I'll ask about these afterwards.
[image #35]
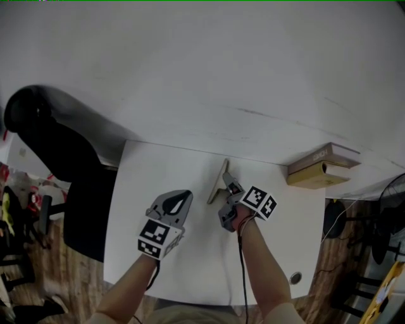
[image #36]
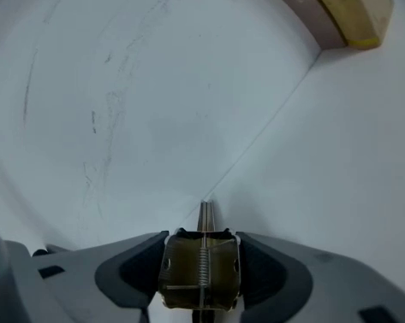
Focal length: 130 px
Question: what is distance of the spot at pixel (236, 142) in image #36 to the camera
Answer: About 15.3 centimeters.

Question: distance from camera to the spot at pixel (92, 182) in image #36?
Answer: 15.2 centimeters.

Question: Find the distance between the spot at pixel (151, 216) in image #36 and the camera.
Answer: Approximately 19.6 centimeters.

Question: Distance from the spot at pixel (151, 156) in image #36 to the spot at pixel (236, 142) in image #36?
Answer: 10.3 centimeters

